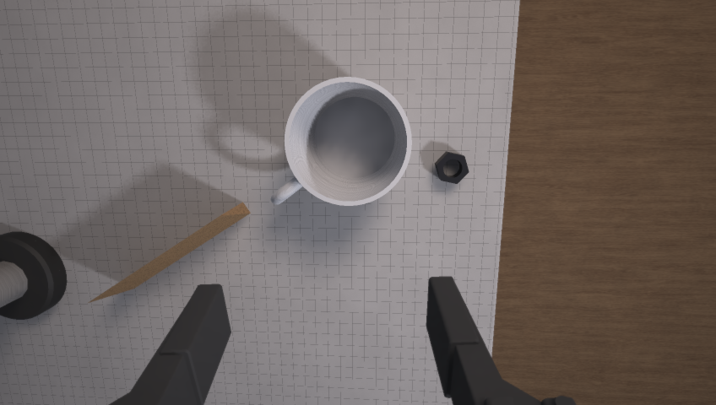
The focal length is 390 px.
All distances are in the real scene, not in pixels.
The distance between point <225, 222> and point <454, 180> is 212 millimetres.
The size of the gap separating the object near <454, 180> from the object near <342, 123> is 35 millimetres.
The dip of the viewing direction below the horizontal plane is 77 degrees.
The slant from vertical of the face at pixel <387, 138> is 90 degrees.
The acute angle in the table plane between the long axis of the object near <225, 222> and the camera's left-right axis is 33 degrees.
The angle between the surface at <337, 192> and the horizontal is 85 degrees.
